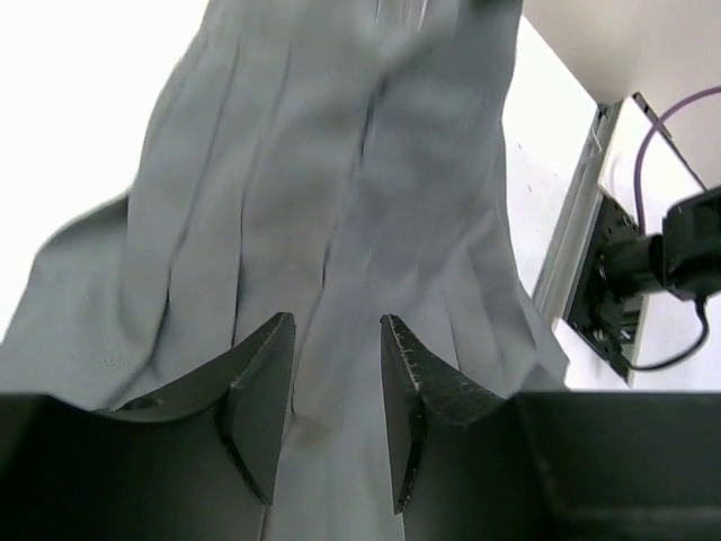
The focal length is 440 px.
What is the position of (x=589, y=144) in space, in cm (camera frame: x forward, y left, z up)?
(56.5, -30.6, 16.7)

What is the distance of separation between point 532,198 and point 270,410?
43.9 cm

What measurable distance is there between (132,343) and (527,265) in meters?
0.368

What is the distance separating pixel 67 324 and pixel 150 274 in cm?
4.9

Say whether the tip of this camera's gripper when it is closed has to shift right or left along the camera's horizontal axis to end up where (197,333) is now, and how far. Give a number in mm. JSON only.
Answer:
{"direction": "left", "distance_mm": 82}

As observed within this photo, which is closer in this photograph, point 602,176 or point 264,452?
point 264,452

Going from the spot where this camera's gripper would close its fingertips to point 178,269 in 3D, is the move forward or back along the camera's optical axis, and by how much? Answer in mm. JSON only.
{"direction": "forward", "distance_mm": 102}

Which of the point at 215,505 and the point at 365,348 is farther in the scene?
the point at 365,348

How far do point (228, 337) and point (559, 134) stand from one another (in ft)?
1.539

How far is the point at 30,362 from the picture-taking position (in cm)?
22.2

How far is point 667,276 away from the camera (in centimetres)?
42.3

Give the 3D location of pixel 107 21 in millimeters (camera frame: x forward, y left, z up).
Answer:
(293, 164, 169)

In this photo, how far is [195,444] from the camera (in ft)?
0.201

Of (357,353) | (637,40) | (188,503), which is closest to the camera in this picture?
(188,503)

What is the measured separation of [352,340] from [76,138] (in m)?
0.215

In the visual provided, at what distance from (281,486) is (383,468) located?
77mm

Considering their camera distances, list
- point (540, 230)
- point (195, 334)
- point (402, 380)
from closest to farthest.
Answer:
point (402, 380)
point (195, 334)
point (540, 230)

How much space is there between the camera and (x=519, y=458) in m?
0.036

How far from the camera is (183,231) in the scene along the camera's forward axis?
0.256 metres

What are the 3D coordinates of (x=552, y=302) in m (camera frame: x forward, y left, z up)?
(0.454, -0.207, -0.029)

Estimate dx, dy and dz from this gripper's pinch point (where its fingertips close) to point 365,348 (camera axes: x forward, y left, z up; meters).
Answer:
(0.162, -0.015, -0.035)

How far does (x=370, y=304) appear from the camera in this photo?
313mm

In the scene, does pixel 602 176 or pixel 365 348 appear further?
pixel 602 176

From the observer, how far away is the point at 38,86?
26.5 cm

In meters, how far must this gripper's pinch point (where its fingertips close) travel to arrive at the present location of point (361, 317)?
0.159

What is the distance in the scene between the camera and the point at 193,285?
252 millimetres

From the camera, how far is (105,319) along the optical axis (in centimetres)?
24.0
